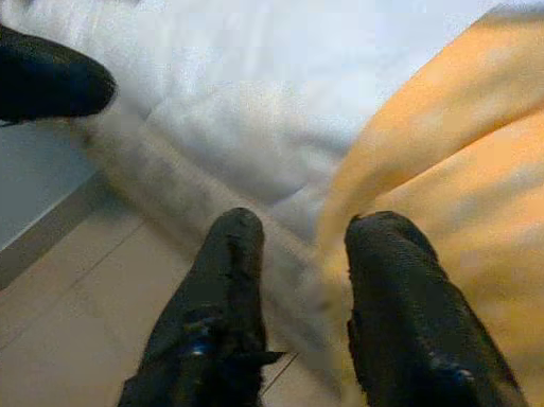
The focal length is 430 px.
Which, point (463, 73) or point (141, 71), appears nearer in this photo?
point (463, 73)

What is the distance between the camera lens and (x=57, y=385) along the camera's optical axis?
883 mm

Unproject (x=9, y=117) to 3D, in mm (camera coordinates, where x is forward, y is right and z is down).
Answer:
(128, -79, -26)

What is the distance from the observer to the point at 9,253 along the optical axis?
102.6 cm

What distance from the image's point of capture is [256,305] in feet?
0.255

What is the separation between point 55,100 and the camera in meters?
0.122

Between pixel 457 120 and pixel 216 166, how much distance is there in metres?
0.241

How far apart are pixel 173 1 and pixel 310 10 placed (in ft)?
0.624

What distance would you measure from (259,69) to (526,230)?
272mm

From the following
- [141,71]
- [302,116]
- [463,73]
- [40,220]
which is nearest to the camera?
[463,73]

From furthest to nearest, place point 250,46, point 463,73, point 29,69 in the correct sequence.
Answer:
1. point 250,46
2. point 463,73
3. point 29,69

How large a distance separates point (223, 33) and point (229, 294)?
392 mm

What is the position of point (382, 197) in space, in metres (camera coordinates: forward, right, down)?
(0.196, 0.051, -0.003)

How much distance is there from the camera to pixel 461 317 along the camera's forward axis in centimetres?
6.4

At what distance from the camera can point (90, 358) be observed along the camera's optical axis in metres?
0.890

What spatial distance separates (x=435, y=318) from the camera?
0.208ft

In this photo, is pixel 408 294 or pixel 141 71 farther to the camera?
pixel 141 71

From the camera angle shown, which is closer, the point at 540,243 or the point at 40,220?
the point at 540,243

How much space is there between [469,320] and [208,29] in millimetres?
424

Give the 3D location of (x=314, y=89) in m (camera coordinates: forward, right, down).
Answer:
(0.319, 0.032, -0.085)

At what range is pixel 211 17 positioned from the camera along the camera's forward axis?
0.440 metres

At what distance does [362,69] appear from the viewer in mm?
312

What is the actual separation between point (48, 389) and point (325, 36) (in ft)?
2.942
